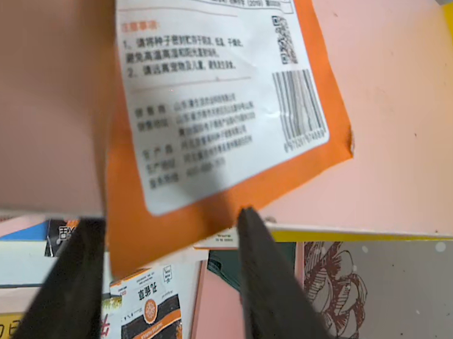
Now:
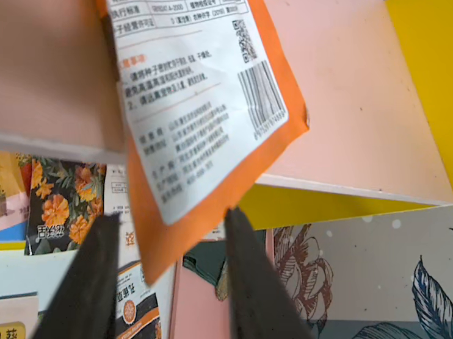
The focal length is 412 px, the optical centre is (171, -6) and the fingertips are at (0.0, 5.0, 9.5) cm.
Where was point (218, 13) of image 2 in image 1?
[256, 4]
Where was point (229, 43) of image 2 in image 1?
[265, 38]
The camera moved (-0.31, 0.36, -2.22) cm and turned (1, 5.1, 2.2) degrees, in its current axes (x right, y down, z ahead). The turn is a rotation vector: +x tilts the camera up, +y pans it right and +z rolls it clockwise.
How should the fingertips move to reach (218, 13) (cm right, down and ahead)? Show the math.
Match in image 1: (256, 4)
Lens distortion: small
With the camera's turn undone = (256, 4) rotated by (-1, -5.1, -2.2) degrees = (219, 8)
Shift in y = 8 − 13 = -5 px, too small to triangulate
Depth ≈ 15.0 cm
Right of the camera = (x − centre x) × depth / focal length = (218 − 171) × 15.0 / 412 = 1.7 cm
Down from the camera = (y − centre y) × depth / focal length = (13 − (-6)) × 15.0 / 412 = 0.7 cm
Offset = (right, down, depth) − fingertips = (1.7, 0.7, 15.0) − (0.0, 5.0, 9.5) = (1.7, -4.3, 5.5) cm
Between the fingers? no
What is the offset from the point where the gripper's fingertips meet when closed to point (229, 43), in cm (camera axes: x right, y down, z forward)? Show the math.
Match in image 1: (265, 38)
Lens distortion: small
With the camera's turn undone = (265, 38) rotated by (-1, -5.1, -2.2) degrees = (229, 42)
Shift in y = 42 − 43 = -1 px, too small to triangulate
Depth ≈ 14.9 cm
Right of the camera = (x − centre x) × depth / focal length = (229 − 171) × 14.9 / 412 = 2.1 cm
Down from the camera = (y − centre y) × depth / focal length = (43 − (-6)) × 14.9 / 412 = 1.8 cm
Offset = (right, down, depth) − fingertips = (2.1, 1.8, 14.9) − (0.0, 5.0, 9.5) = (2.1, -3.2, 5.4) cm
Between the fingers? no
